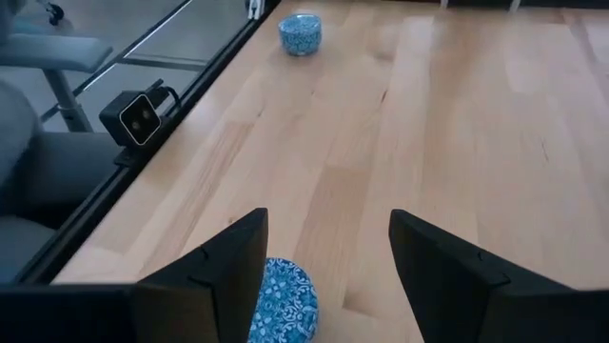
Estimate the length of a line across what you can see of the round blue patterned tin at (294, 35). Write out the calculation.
Actual size ~ 5.8 cm
Edges: (280, 35), (321, 35)
Size in the image = 321 - 280 = 41 px
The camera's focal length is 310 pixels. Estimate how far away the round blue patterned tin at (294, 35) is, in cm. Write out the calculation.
Depth = focal length * actual size / size in the image = 310 * 5.8 / 41 = 43.9 cm
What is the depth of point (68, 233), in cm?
28.1
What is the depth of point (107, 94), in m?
1.887
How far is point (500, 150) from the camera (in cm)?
30.8
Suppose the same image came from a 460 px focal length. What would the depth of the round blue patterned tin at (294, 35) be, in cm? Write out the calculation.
Depth = focal length * actual size / size in the image = 460 * 5.8 / 41 = 65.1 cm
